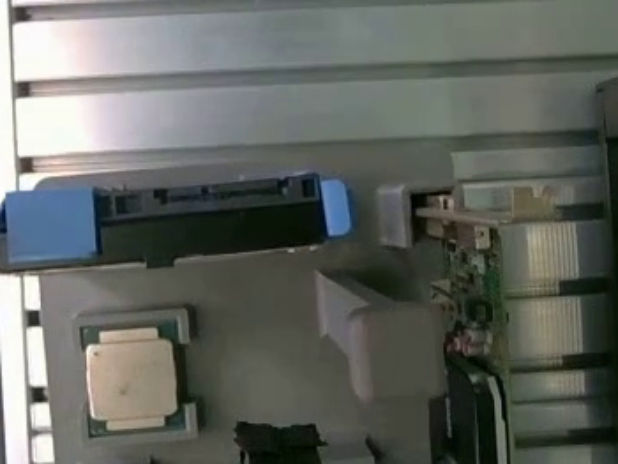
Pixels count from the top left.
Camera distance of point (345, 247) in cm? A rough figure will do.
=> about 36 centimetres
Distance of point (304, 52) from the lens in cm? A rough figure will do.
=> about 36 centimetres
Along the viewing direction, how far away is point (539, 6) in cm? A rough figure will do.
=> about 38 centimetres
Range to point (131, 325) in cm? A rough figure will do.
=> about 34 centimetres
